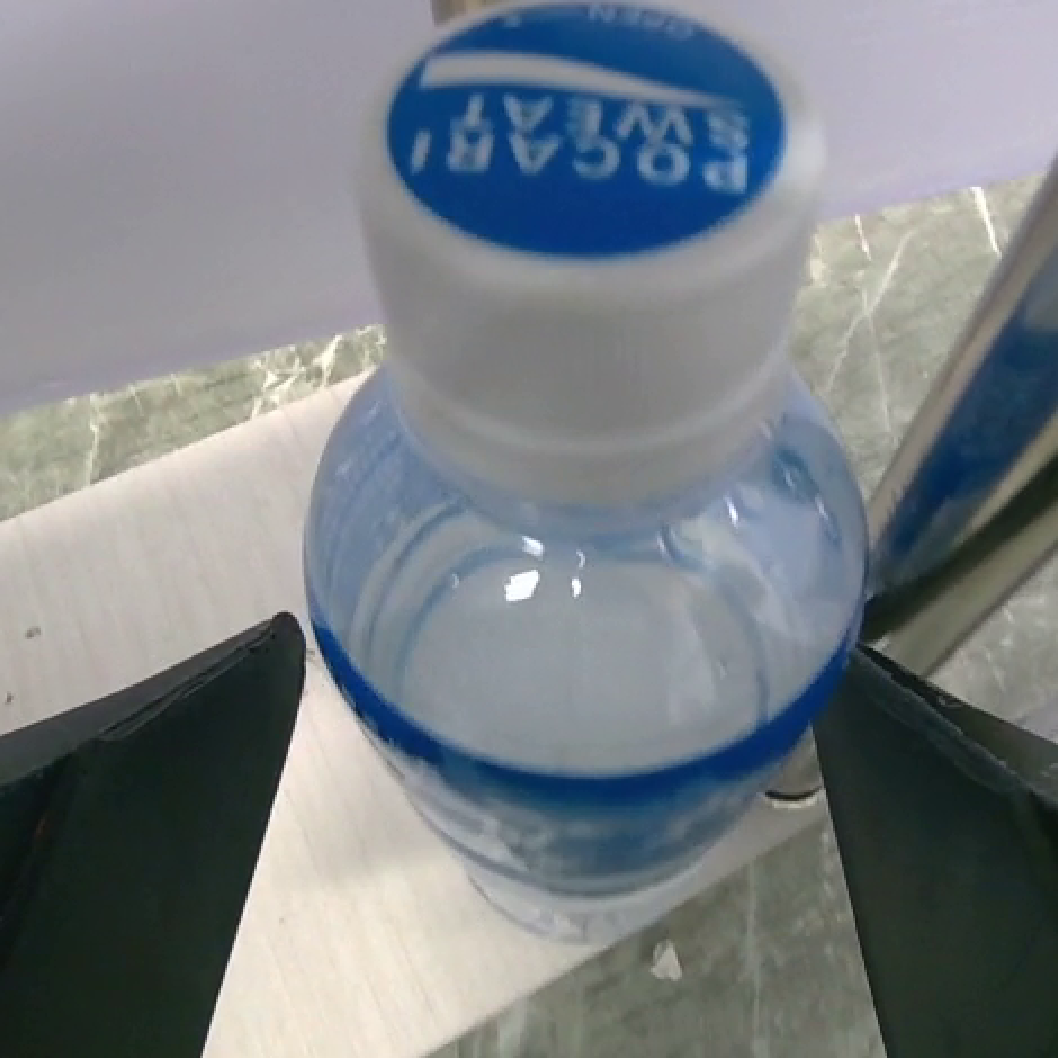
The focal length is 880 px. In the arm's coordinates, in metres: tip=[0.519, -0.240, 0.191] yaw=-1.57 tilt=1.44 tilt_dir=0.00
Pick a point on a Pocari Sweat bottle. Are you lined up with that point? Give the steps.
Pocari Sweat bottle: at (586, 530)
Where the gripper would land, going straight down: (565, 867)
Error right in the picture: about 0.005 m
Error up in the picture: about -0.026 m, after correcting for the viewing angle (in raw pixels, the point is above the landing spot)
Picture right, in the arm's axes = (cos(yaw), sin(yaw)) = (cos(-1.57), sin(-1.57)) = (0.001, -1.000)
Picture up, in the arm's axes = (-sin(yaw), cos(yaw)) = (1.000, 0.001)
Move = error right * picture right + error up * picture up = 0.005 * (0.001, -1.000) + (-0.026) * (1.000, 0.001) = (-0.026, -0.005) m
Target = tip + move = (0.519, -0.240) + (-0.026, -0.005) = (0.493, -0.245) m
Length of the move = sqrt((-0.026)^2 + (-0.005)^2) = 0.026 m
Lined up (within 0.02 m)? 0.026 >= 0.02, so no
